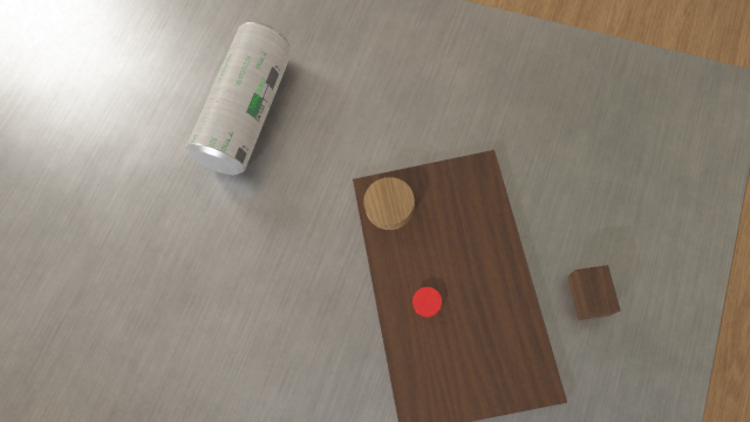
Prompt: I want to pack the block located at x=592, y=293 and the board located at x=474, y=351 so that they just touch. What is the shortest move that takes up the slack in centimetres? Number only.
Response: 2.8

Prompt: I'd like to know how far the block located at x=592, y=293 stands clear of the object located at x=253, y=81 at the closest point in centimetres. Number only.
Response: 28.7

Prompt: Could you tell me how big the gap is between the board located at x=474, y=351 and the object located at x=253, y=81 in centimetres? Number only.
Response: 9.3

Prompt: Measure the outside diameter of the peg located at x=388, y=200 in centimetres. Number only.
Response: 4.2

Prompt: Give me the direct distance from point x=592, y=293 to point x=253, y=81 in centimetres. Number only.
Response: 32.9

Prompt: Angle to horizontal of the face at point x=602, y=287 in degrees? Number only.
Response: 0

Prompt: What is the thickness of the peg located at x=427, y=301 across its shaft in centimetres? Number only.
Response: 2.3

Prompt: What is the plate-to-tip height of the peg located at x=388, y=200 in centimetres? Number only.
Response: 1.4

